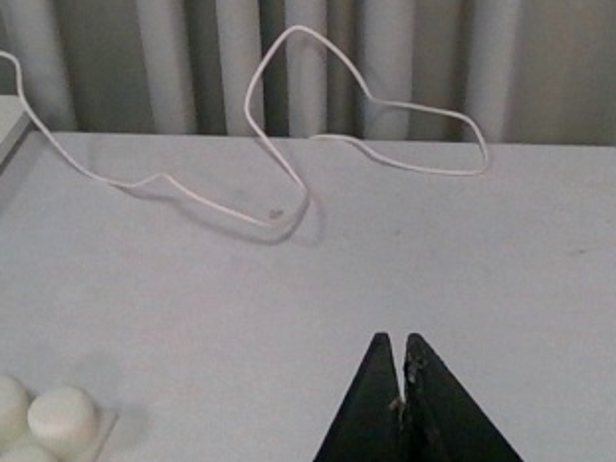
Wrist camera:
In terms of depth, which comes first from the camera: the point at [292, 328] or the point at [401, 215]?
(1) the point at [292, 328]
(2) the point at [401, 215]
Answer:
1
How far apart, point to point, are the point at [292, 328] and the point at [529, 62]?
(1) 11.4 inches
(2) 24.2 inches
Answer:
1
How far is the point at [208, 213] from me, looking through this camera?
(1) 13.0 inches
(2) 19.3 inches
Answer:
2
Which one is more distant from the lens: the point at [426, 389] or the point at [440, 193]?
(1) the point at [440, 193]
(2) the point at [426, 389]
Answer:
1
